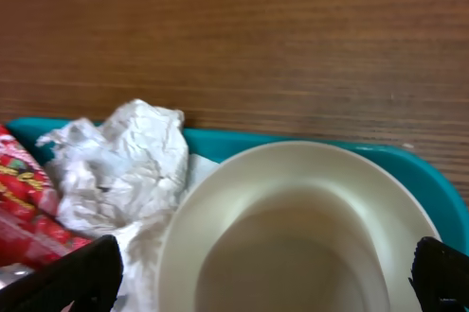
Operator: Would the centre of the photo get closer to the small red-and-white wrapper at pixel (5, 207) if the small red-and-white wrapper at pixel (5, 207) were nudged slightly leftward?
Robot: No.
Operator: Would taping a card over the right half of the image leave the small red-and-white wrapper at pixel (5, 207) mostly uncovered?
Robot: Yes.
